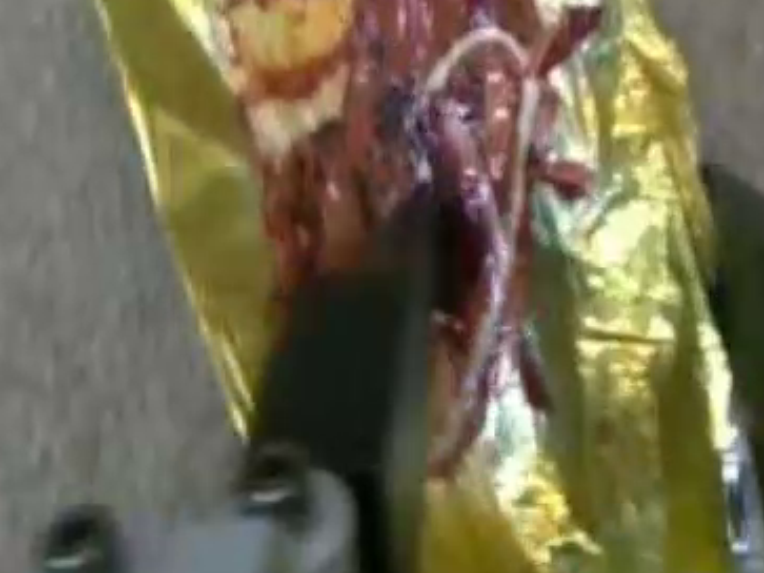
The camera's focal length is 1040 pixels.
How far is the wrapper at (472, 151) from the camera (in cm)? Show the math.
True span ≈ 6.2 cm
Endpoints: (176, 244), (684, 85)
Span in the image = sqrt((684 - 176)^2 + (244 - 85)^2) = 532 px
Distance = focal length * true span / span in the image = 1040 * 6.2 / 532 = 12.1 cm
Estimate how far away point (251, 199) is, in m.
0.123
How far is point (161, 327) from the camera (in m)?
0.136
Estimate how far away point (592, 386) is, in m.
0.111
